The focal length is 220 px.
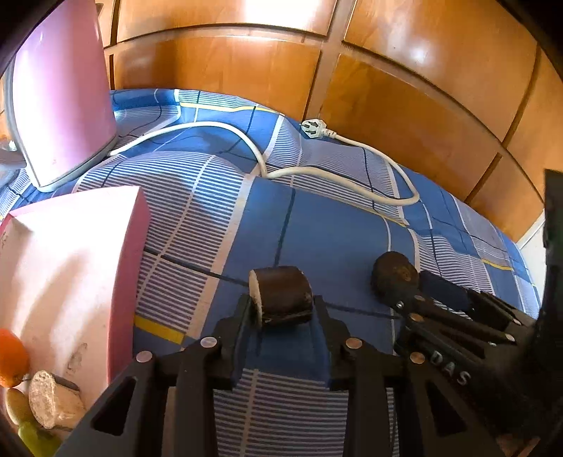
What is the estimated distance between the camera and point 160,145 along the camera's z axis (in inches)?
7.90

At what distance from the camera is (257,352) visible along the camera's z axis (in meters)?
0.108

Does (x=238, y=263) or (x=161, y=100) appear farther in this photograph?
(x=161, y=100)

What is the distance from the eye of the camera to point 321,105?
267 mm

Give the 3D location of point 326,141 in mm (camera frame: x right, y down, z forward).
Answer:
(66, -147, 278)

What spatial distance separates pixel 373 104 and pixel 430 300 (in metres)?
0.290

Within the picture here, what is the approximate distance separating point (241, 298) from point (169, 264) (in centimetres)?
5.6

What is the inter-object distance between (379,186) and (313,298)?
0.612 feet

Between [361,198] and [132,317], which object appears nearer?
[132,317]

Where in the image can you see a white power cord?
(335, 177)

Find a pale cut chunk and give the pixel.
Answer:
(49, 401)

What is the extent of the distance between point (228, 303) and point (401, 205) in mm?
165

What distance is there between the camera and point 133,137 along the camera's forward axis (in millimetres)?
211

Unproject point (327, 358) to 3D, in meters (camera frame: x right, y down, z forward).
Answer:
(0.018, 0.042, 0.071)

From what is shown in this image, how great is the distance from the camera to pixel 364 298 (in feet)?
0.466

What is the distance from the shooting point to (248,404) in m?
0.088

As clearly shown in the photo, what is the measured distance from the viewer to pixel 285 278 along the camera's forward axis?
10.5 centimetres

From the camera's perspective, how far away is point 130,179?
147 mm

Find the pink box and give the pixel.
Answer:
[70,267]

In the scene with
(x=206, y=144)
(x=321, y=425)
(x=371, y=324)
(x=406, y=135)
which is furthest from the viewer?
(x=406, y=135)
